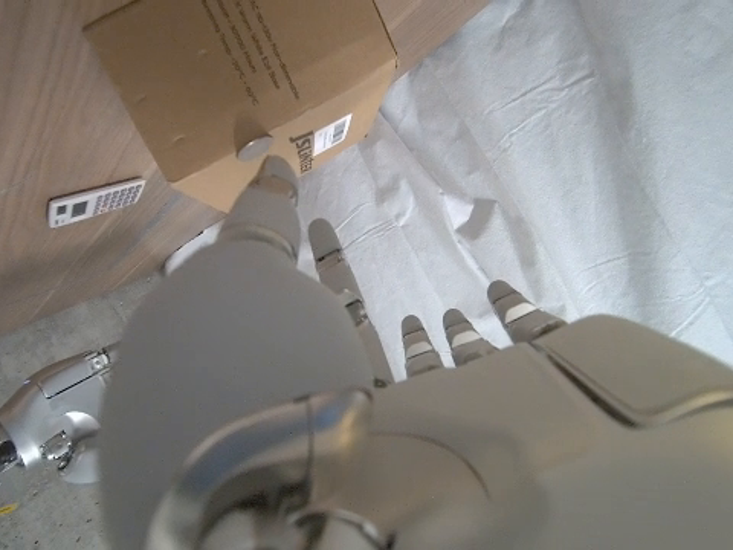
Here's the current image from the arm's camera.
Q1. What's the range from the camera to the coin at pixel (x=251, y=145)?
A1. approx. 191mm

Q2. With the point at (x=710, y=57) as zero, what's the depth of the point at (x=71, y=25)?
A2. approx. -229mm

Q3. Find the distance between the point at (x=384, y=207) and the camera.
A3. approx. 645mm

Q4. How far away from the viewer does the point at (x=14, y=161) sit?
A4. approx. 232mm

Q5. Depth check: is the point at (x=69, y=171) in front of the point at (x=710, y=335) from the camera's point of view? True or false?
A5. true

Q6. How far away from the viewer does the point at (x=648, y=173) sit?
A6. approx. 448mm

